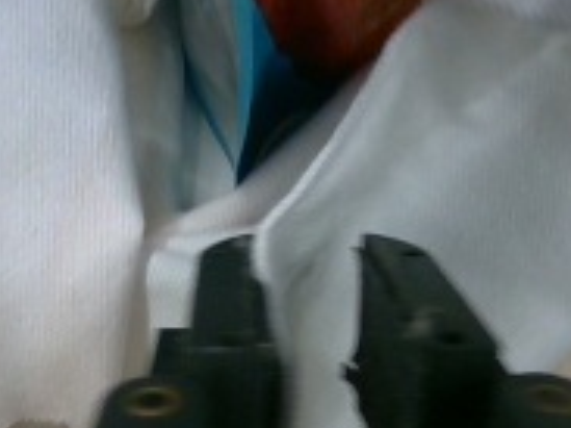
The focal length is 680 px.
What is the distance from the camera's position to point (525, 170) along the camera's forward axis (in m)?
0.131

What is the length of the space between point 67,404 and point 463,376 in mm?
109

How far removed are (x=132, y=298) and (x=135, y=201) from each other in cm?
2.3

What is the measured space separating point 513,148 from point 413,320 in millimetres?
60

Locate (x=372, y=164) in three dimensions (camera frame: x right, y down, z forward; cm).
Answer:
(1.4, -0.8, 11.3)

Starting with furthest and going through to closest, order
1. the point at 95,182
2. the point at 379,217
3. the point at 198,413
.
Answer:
1. the point at 95,182
2. the point at 379,217
3. the point at 198,413

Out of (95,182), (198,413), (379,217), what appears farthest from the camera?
(95,182)

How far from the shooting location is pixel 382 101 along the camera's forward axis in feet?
0.349

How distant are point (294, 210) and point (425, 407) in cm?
4.2

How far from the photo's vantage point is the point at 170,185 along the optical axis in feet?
0.556

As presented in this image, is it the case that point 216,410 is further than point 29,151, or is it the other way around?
point 29,151

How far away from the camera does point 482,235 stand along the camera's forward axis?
12.9 centimetres

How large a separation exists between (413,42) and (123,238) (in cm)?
8.3

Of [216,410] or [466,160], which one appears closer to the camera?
[216,410]

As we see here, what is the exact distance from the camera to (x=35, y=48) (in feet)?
0.541

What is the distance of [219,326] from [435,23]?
0.055 meters

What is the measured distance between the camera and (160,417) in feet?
0.223

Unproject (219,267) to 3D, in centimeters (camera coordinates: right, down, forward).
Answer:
(-1.0, 0.8, 10.0)

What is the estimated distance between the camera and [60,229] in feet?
0.519

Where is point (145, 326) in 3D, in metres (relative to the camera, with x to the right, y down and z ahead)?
(-0.033, 0.027, 0.157)

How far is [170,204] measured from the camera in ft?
0.548

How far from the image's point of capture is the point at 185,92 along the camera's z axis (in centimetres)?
17.8
